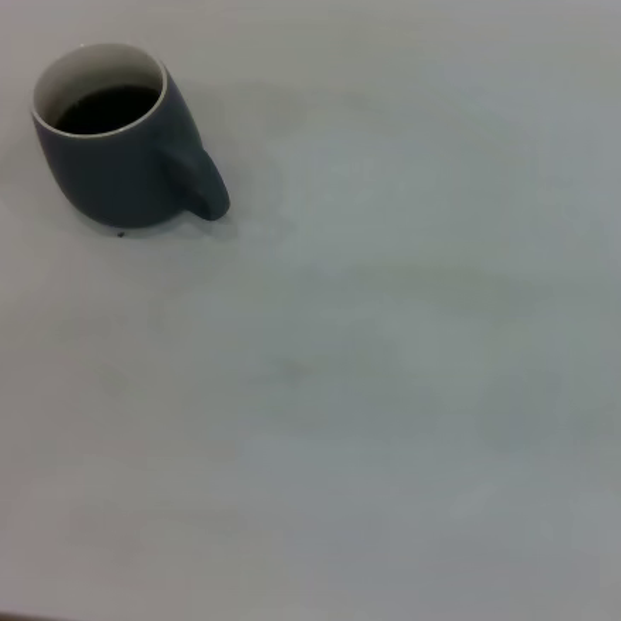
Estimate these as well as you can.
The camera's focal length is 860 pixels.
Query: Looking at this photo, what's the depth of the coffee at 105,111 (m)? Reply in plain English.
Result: Looking through the camera, the coffee at 105,111 is about 0.568 metres away.
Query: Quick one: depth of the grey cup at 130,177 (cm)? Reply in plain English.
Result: The range from the camera to the grey cup at 130,177 is 54.1 centimetres.
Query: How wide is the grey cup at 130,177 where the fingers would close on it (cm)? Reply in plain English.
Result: In reality, the grey cup at 130,177 is 9.4 centimetres wide.
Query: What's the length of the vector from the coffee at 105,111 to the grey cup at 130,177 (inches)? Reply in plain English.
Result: The actual distance between the coffee at 105,111 and the grey cup at 130,177 is close to 2.4 inches.
